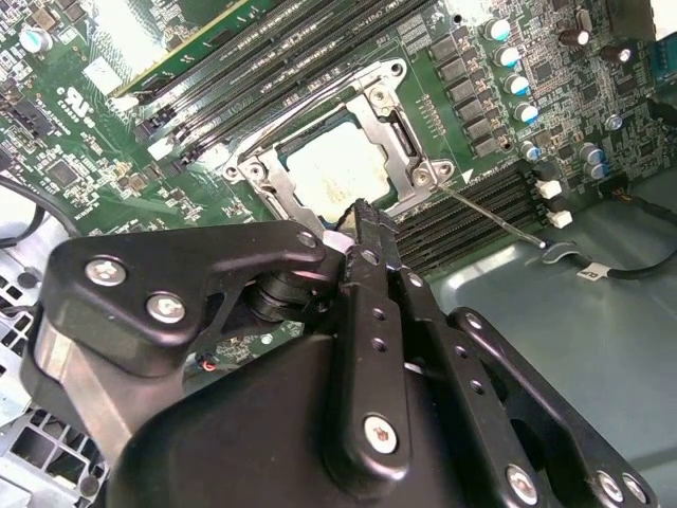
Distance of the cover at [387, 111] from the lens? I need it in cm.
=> 19.7 cm
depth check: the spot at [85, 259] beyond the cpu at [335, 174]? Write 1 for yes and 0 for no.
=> 0
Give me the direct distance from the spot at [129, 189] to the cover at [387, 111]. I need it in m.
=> 0.138 m
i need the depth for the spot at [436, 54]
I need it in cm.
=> 18.1 cm
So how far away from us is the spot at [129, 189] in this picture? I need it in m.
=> 0.217 m
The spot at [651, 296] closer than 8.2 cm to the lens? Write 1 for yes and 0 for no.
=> 0
